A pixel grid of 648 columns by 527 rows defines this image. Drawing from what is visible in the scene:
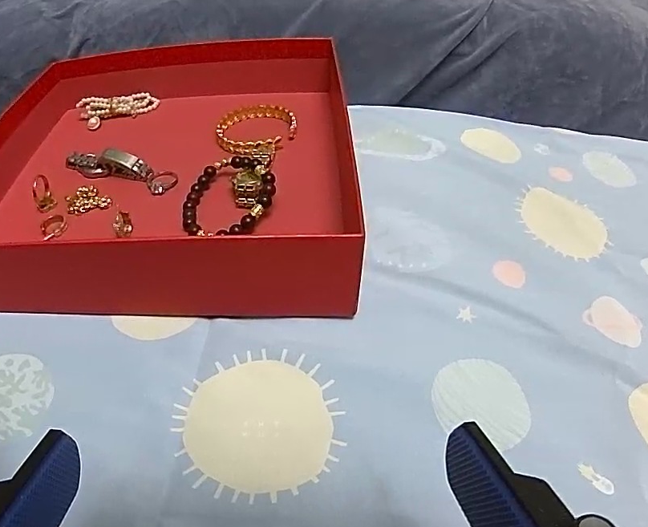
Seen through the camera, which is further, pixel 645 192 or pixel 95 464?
pixel 645 192

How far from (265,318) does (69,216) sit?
0.154m

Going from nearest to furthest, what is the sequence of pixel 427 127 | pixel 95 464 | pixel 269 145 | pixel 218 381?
pixel 95 464, pixel 218 381, pixel 269 145, pixel 427 127

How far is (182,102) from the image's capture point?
38.6 cm

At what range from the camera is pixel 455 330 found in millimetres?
231

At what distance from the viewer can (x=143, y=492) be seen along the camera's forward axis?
16.6 centimetres

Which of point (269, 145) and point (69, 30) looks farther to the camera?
point (69, 30)

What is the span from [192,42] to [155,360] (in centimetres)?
66.9

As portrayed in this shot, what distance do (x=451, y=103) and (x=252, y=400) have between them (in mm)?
706

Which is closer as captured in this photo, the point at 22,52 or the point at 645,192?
the point at 645,192

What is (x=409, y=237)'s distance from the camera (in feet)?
0.901

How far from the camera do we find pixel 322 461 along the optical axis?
0.597ft

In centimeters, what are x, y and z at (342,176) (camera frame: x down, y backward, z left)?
(-5.0, -28.2, -1.1)

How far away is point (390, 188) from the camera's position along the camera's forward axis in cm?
30.6

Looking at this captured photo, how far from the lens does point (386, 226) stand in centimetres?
28.0

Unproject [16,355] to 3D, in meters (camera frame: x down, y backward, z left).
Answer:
(0.044, -0.205, 0.150)

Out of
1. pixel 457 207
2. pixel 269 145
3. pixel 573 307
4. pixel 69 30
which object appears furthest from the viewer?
pixel 69 30

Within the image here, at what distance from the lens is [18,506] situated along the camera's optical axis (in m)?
0.066

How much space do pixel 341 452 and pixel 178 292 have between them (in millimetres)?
100

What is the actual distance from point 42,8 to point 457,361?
912 millimetres

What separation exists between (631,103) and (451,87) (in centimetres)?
36.5

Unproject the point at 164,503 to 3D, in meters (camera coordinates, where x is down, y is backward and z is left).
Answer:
(0.091, -0.164, 0.059)

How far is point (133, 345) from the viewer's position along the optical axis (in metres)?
0.216
